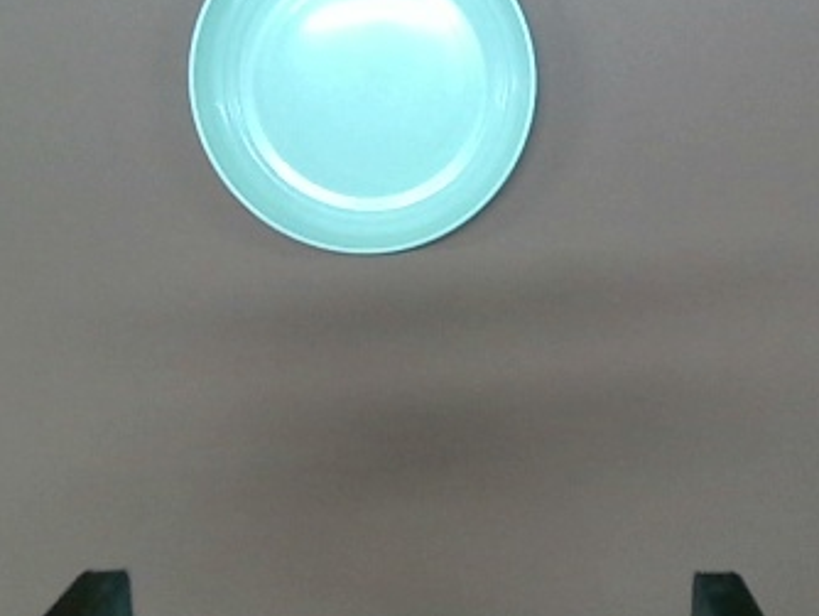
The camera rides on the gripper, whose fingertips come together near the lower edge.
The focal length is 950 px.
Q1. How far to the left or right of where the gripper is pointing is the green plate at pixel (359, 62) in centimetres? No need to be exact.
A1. left 6 cm

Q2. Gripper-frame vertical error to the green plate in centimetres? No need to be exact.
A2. up 13 cm

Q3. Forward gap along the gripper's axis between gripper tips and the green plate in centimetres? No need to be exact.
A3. ~41 cm

